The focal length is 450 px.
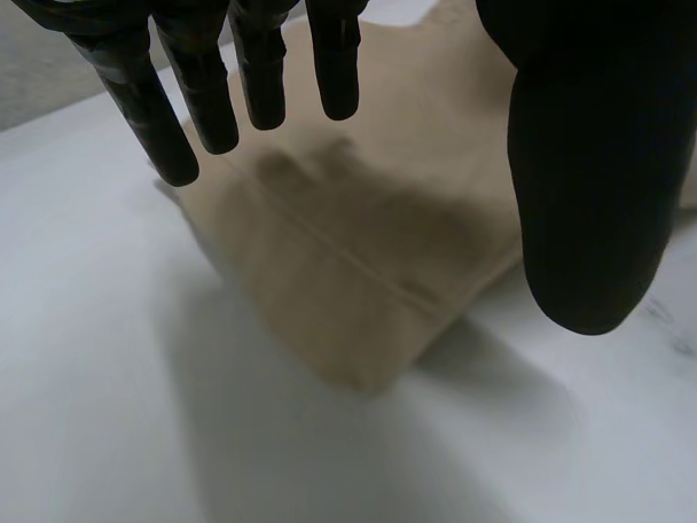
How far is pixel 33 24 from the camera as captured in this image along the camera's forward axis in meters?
0.537

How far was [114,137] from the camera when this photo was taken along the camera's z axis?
2.093ft

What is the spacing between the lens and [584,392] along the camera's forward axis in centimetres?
31.0

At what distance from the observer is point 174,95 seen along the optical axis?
63.1cm

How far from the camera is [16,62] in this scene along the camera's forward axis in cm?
54.1

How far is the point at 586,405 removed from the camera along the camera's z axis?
0.304 m

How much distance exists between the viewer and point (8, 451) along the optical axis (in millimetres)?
313

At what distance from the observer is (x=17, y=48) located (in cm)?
53.6
